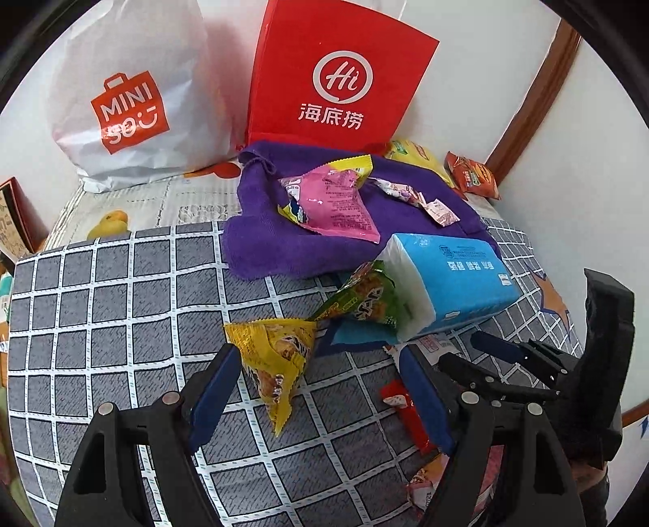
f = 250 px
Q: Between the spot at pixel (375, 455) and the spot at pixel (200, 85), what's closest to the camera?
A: The spot at pixel (375, 455) is in front.
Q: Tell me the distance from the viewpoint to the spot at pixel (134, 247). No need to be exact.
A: 18 cm.
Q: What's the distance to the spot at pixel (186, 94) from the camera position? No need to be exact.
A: It's about 19 cm away.
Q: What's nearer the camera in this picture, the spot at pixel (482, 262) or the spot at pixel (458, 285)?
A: The spot at pixel (458, 285).
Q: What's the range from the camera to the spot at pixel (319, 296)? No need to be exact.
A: I'd estimate 21 cm.
